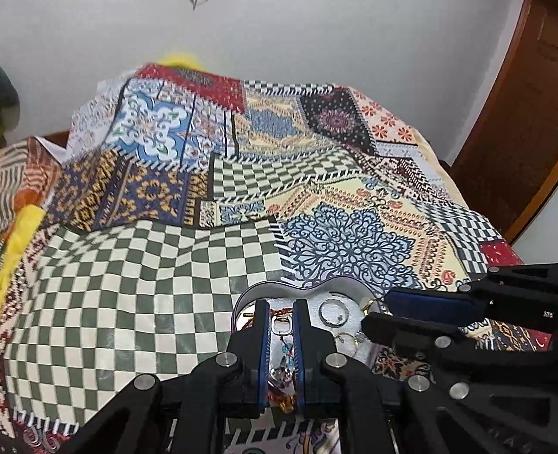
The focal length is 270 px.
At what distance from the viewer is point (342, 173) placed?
0.327m

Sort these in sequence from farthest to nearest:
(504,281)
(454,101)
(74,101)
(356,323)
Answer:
1. (454,101)
2. (74,101)
3. (356,323)
4. (504,281)

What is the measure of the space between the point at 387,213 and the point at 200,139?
0.925 ft

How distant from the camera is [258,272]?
21.0cm

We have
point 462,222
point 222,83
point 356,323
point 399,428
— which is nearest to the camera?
point 399,428

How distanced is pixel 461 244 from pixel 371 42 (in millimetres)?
1365

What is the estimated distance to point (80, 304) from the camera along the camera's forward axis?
0.496ft

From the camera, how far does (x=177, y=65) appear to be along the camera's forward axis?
100.4cm

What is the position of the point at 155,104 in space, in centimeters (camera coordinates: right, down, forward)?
(-20.0, -20.1, 36.7)

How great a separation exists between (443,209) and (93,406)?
44.8 centimetres

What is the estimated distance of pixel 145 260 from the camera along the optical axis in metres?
0.200

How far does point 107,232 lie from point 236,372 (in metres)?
0.219

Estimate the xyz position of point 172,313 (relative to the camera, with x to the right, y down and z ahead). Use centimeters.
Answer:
(-7.8, 6.2, 17.5)

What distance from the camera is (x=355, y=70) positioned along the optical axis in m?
1.239

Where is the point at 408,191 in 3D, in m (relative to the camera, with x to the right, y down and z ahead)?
(0.194, -0.055, 0.366)

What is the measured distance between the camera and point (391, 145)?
1.836 feet

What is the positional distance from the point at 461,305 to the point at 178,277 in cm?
18.9

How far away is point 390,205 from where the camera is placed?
0.285 metres

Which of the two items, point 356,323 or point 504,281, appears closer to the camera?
point 504,281

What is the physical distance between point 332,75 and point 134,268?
4.609 ft

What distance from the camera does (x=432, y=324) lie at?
0.330 ft

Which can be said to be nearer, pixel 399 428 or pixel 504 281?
pixel 399 428
